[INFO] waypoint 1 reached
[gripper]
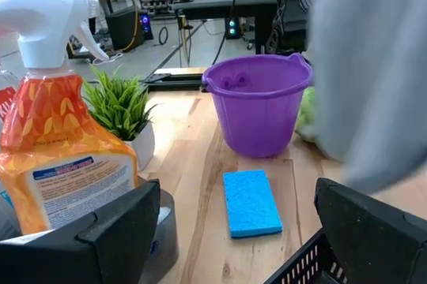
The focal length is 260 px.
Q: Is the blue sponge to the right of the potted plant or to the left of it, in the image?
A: Right.
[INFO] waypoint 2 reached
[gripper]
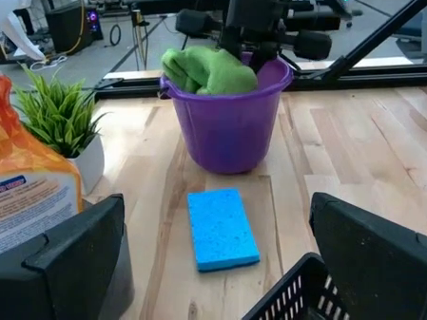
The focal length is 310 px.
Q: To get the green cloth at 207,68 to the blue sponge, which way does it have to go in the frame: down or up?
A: Down.
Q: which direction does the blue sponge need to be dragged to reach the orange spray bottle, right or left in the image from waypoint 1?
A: Left.
